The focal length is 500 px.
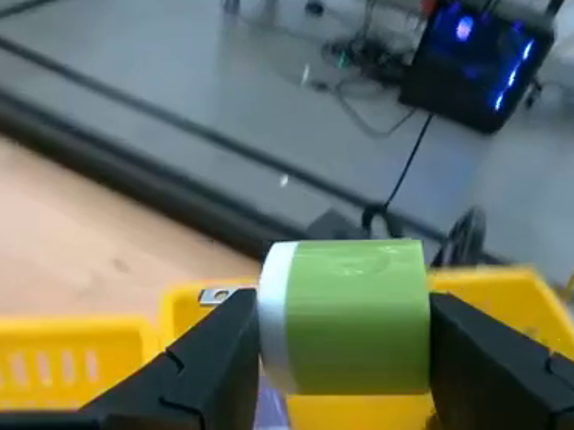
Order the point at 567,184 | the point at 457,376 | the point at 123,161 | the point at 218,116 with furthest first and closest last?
the point at 567,184, the point at 218,116, the point at 123,161, the point at 457,376

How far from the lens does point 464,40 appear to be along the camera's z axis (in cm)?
216.5

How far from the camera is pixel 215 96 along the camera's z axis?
6.723 feet

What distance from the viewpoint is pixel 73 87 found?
74.94 inches

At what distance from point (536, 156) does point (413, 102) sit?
59.2 centimetres

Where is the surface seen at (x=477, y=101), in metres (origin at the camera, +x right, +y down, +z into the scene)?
(0.849, -0.507, 2.246)

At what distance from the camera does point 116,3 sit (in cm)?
250.7

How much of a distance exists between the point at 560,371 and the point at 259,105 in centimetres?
205.4

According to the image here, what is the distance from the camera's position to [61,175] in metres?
0.27

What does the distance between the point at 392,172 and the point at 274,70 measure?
79.2 centimetres

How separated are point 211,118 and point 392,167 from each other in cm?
71.8

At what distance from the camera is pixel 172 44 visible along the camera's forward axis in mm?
2314

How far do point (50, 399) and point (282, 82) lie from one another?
2180 millimetres

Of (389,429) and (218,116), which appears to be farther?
(218,116)

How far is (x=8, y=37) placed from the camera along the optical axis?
6.798 feet

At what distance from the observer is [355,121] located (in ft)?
6.96

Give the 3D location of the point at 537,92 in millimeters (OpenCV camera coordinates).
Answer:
(1345, -659, 2693)

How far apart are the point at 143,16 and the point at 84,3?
28.2 centimetres

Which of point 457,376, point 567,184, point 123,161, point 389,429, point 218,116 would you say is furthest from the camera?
point 567,184

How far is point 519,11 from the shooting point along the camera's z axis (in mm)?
2149

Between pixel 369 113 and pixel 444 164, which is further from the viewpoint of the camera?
pixel 369 113

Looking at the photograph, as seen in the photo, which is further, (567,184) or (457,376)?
(567,184)

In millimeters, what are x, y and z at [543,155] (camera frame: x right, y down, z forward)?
(1156, -268, 2255)
